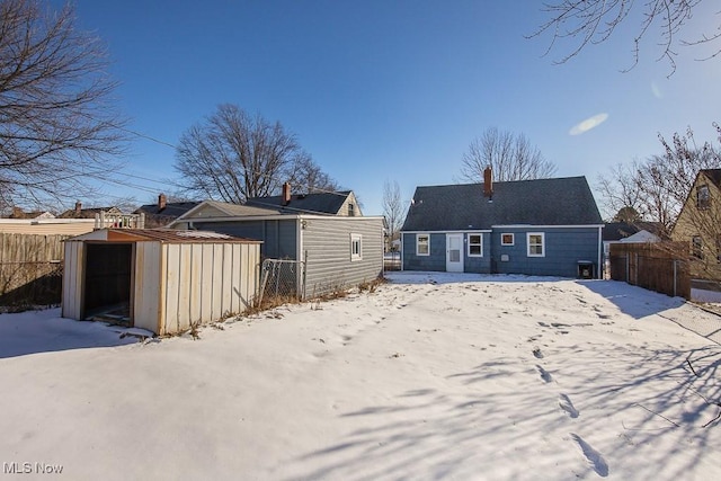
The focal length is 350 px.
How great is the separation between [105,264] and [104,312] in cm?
183

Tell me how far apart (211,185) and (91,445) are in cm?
3456

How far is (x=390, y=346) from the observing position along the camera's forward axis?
18.8 feet

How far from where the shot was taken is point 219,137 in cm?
3388

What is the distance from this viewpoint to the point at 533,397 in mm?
3955

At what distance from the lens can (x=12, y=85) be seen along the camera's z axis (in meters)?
7.06

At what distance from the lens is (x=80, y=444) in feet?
9.33

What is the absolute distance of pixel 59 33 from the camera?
23.8ft

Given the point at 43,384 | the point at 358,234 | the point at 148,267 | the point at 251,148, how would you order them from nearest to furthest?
the point at 43,384 < the point at 148,267 < the point at 358,234 < the point at 251,148

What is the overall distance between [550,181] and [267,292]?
56.6ft

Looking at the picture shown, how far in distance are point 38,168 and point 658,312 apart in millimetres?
15774

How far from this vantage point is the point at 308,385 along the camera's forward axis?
13.3 feet

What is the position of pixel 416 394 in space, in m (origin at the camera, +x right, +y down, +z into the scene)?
(0.63, 1.74, 3.90)

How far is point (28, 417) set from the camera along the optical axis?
10.8ft

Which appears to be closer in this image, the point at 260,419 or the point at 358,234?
the point at 260,419

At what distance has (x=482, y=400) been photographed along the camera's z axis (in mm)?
3812

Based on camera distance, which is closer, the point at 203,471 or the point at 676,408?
the point at 203,471

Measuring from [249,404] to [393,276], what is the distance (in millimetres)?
14162

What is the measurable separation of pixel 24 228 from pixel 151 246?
44.0ft

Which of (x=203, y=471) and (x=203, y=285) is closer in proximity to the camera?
(x=203, y=471)

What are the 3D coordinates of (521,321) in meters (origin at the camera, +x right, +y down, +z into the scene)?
(3.59, 1.81, 7.73)

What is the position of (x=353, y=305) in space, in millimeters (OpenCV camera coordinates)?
(-197, 1757, 9297)

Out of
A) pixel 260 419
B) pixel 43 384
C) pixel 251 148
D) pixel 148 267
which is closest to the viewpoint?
pixel 260 419
